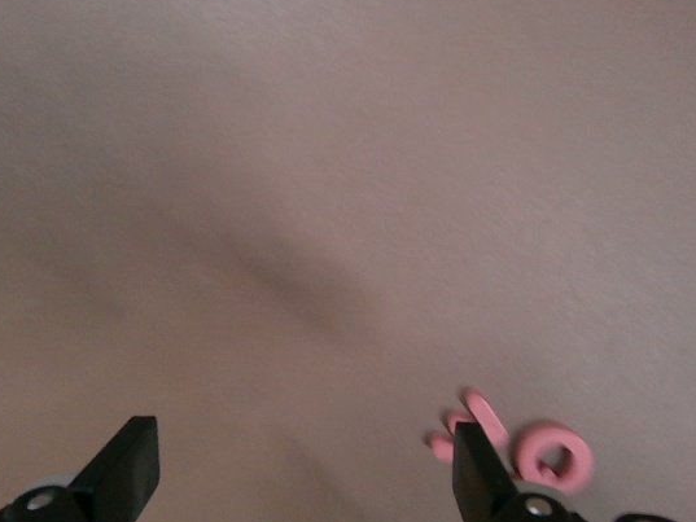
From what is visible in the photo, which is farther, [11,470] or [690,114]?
[11,470]

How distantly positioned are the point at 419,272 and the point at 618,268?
0.294ft

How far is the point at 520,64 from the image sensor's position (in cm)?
21.5

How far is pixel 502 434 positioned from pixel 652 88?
0.166 metres

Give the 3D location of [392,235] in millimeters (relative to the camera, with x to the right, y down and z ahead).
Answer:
(20, -12, 227)

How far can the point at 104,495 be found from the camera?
0.117 metres

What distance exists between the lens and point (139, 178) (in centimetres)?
22.6

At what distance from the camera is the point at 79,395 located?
24.4 centimetres

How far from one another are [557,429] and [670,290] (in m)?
0.081

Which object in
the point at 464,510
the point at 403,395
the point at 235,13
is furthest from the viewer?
the point at 403,395

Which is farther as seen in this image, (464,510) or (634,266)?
(634,266)

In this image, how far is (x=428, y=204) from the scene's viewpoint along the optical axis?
225 millimetres

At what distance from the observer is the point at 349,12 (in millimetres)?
213

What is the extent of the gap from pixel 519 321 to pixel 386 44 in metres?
0.137

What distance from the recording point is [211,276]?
233 millimetres

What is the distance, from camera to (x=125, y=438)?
13.3cm

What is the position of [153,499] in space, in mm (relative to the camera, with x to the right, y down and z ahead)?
(-98, 121, 251)

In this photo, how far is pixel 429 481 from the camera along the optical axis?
0.246 meters

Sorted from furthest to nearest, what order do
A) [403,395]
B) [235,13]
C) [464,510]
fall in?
1. [403,395]
2. [235,13]
3. [464,510]

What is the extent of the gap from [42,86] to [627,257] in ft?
0.898

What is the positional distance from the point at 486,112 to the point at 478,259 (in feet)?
0.213

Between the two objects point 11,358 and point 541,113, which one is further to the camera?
point 11,358

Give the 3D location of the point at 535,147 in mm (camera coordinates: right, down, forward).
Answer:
(82, -50, 220)
